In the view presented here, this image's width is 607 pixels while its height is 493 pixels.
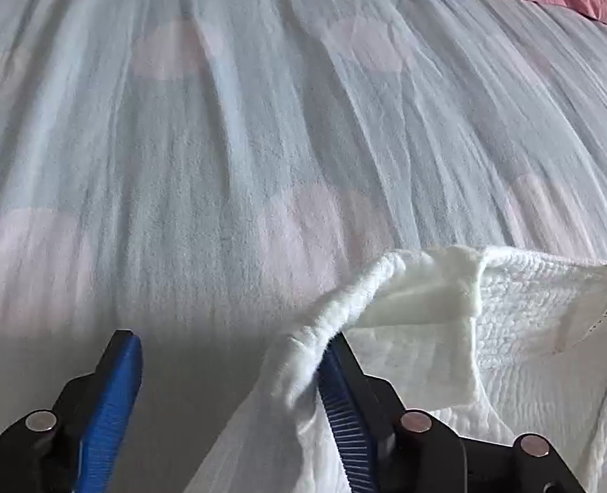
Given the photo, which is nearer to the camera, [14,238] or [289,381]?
[289,381]

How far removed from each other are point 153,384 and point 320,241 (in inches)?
3.97

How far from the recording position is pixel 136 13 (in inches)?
11.05

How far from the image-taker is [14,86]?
0.750 feet

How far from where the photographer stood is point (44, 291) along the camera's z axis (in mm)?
170

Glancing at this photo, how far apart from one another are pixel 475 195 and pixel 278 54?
159 mm

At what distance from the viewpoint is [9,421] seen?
0.458ft

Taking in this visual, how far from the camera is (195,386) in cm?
16.4

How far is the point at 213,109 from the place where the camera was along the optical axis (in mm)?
236

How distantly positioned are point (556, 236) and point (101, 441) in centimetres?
25.4

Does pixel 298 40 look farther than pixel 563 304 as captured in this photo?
Yes

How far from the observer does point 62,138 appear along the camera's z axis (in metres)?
0.212

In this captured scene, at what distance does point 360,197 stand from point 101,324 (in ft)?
0.466

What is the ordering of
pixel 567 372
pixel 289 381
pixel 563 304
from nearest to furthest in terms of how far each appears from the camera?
1. pixel 289 381
2. pixel 563 304
3. pixel 567 372

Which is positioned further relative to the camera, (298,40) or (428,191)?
(298,40)

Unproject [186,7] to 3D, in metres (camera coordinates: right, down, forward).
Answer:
(-0.086, -0.191, 0.289)

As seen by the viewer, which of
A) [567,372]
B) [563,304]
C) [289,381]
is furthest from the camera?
[567,372]

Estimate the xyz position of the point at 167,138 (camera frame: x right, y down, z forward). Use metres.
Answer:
(-0.075, -0.060, 0.222)

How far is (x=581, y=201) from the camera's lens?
245 mm

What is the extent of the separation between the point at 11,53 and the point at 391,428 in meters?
0.349

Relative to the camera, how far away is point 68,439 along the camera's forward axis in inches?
2.54

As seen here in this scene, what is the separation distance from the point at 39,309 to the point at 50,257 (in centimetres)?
2.7

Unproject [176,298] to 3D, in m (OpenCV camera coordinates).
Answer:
(-0.056, 0.023, 0.180)
